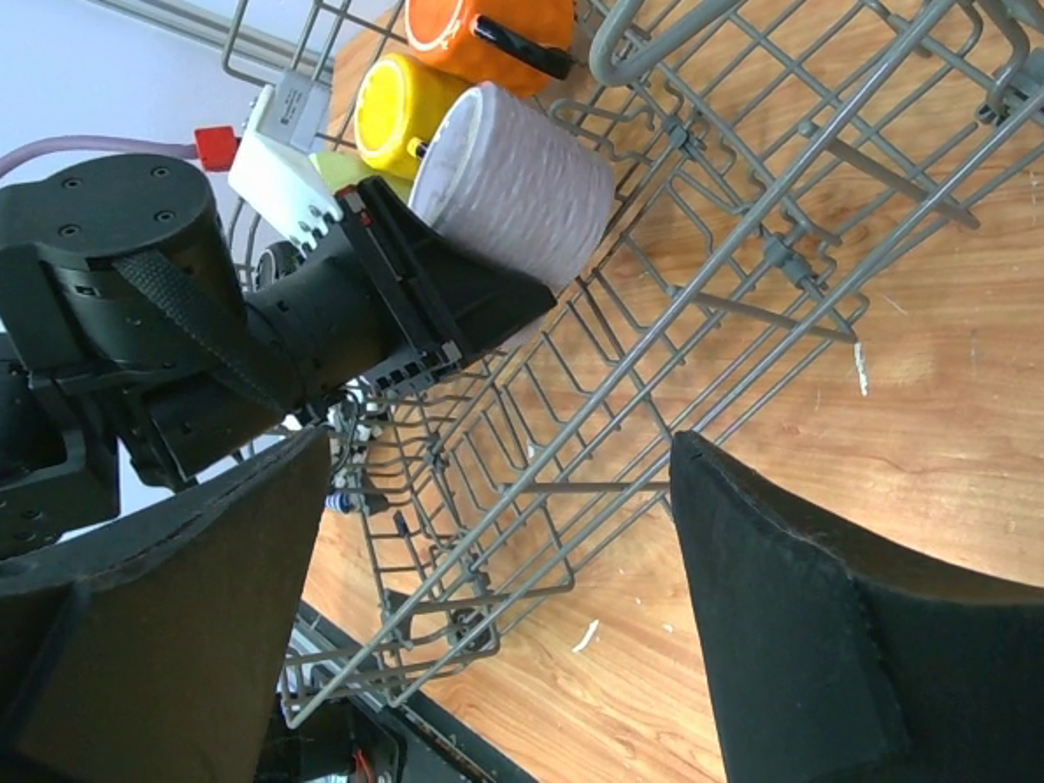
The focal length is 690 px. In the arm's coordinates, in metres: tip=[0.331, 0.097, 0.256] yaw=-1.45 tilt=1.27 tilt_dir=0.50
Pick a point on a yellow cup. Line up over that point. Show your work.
Yellow cup: pixel (404, 97)
Spot straight below the gripper: (927, 479)
Error right in the picture ≈ -0.254 m
Error up in the picture ≈ 0.262 m
Picture right, in the arm's axes = (cos(yaw), sin(yaw)) = (cos(-1.45), sin(-1.45)) = (0.121, -0.993)
Picture up, in the arm's axes = (-sin(yaw), cos(yaw)) = (0.993, 0.121)
Move = error right × picture right + error up × picture up = -0.254 × (0.121, -0.993) + 0.262 × (0.993, 0.121) = (0.229, 0.284) m
Target = tip + move = (0.331, 0.097) + (0.229, 0.284) = (0.560, 0.381) m
Length of the move = √(0.229² + 0.284²) = 0.365 m
Lined up before the move (within 0.02 m)? 0.365 ≥ 0.02, so no
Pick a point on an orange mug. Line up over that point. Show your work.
Orange mug: pixel (490, 18)
Spot straight below the gripper: (927, 479)
Error right in the picture ≈ -0.181 m
Error up in the picture ≈ 0.288 m
Picture right, in the arm's axes = (cos(yaw), sin(yaw)) = (cos(-1.45), sin(-1.45)) = (0.121, -0.993)
Picture up, in the arm's axes = (-sin(yaw), cos(yaw)) = (0.993, 0.121)
Move = error right × picture right + error up × picture up = -0.181 × (0.121, -0.993) + 0.288 × (0.993, 0.121) = (0.264, 0.215) m
Target = tip + move = (0.331, 0.097) + (0.264, 0.215) = (0.595, 0.312) m
Length of the move = √(0.264² + 0.215²) = 0.340 m
Lined up before the move (within 0.02 m)? 0.340 ≥ 0.02, so no
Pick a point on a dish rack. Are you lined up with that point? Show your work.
Dish rack: pixel (779, 71)
Spot straight below the gripper: (927, 479)
Error right in the picture ≈ -0.042 m
Error up in the picture ≈ 0.220 m
Picture right, in the arm's axes = (cos(yaw), sin(yaw)) = (cos(-1.45), sin(-1.45)) = (0.121, -0.993)
Picture up, in the arm's axes = (-sin(yaw), cos(yaw)) = (0.993, 0.121)
Move = error right × picture right + error up × picture up = -0.042 × (0.121, -0.993) + 0.220 × (0.993, 0.121) = (0.213, 0.068) m
Target = tip + move = (0.331, 0.097) + (0.213, 0.068) = (0.544, 0.165) m
Length of the move = √(0.213² + 0.068²) = 0.224 m
Lined up (within 0.02 m)? 0.224 ≥ 0.02, so no
